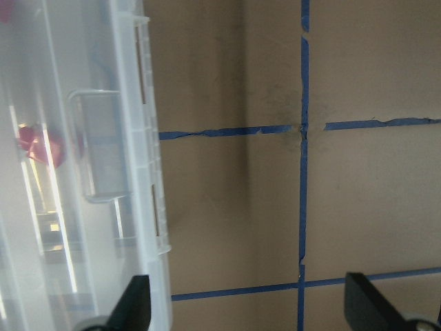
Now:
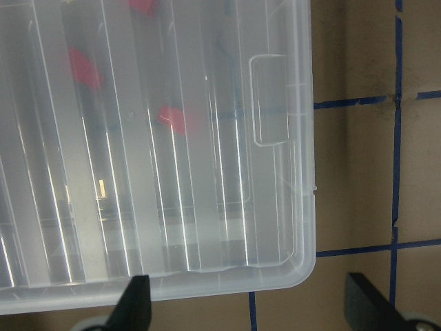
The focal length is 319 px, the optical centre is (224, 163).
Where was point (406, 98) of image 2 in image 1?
[313, 128]
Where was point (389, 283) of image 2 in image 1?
[296, 322]
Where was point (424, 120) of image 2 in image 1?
[332, 152]
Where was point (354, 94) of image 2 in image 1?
[255, 121]
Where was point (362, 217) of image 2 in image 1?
[266, 254]
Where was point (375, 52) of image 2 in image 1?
[279, 76]
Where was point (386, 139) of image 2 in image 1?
[291, 172]
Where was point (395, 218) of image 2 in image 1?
[302, 256]
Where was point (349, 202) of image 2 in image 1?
[252, 238]
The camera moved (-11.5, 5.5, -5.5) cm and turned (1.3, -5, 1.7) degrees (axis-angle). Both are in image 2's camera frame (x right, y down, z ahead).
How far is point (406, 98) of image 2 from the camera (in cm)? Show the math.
Match in image 1: (313, 128)
Lens distortion: small
Corrected for the turn = (313, 128) rotated by (-1.3, 5, -1.7) degrees = (343, 131)
Disparity in x = 343 - 406 = -63 px
Pixels from centre = 343 - 224 = 119 px
Depth = (focal length * move right - pixels from centre * move ahead) / disparity = (319 * (-11.5) - 119 * (-5.5)) / (-63) = (-3668.5 - (-654.5)) / (-63) = -3014 / (-63) = 47.8 cm
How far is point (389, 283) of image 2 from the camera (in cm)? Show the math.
Match in image 1: (296, 322)
Lens distortion: small
Corrected for the turn = (296, 322) rotated by (-1.3, 5, -1.7) degrees = (332, 333)
Disparity in x = 332 - 389 = -57 px
Pixels from centre = 332 - 224 = 108 px
Depth = (focal length * move right - pixels from centre * move ahead) / disparity = (319 * (-11.5) - 108 * (-5.5)) / (-57) = (-3668.5 - (-594)) / (-57) = -3074.5 / (-57) = 53.9 cm
